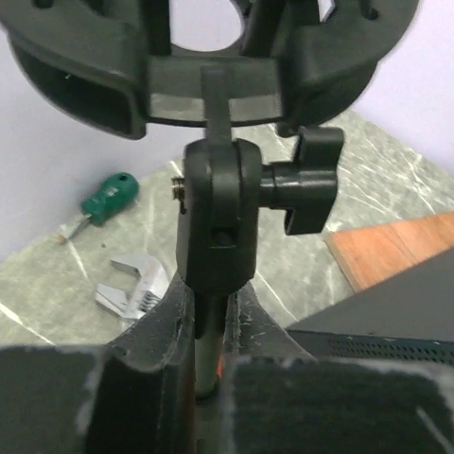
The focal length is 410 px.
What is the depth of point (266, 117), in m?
0.104
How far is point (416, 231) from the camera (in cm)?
49.6
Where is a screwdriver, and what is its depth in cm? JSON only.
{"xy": [105, 203], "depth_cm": 39.0}
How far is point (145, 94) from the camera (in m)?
0.093
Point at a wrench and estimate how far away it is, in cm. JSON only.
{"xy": [130, 307], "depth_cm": 34.3}
